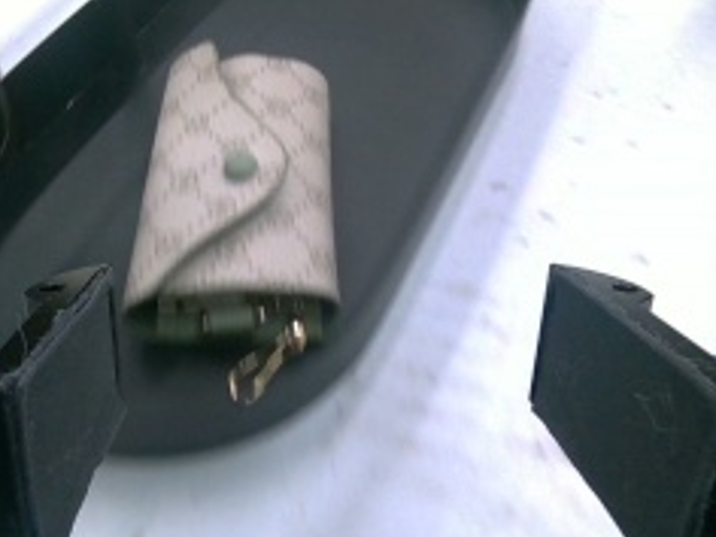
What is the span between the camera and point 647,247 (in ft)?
0.773

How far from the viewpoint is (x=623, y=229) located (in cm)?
24.0

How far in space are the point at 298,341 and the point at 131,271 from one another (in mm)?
53

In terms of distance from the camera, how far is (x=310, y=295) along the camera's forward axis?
0.192 metres

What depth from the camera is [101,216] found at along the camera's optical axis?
224 mm

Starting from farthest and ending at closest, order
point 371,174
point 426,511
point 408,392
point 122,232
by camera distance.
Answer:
point 371,174, point 122,232, point 408,392, point 426,511

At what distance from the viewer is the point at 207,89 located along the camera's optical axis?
21.7 centimetres

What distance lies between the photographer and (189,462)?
0.178 m

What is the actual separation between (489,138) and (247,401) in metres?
0.141

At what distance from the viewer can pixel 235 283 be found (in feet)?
0.592

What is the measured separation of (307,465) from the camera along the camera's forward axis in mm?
181

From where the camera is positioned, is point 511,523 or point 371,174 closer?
point 511,523

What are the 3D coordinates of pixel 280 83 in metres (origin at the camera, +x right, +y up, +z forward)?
(-0.027, 0.064, 0.229)

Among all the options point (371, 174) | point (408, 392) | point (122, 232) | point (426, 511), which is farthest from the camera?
point (371, 174)

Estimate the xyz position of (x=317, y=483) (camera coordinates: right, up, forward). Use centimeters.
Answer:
(-1.2, -5.9, 17.8)

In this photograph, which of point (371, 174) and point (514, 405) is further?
point (371, 174)

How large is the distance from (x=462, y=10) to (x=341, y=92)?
0.253ft

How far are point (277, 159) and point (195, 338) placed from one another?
0.194ft

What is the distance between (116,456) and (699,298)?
0.187 m

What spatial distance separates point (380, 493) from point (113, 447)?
73 mm

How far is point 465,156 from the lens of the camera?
0.837 ft

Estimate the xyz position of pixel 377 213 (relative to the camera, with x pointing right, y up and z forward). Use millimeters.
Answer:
(6, 19, 234)
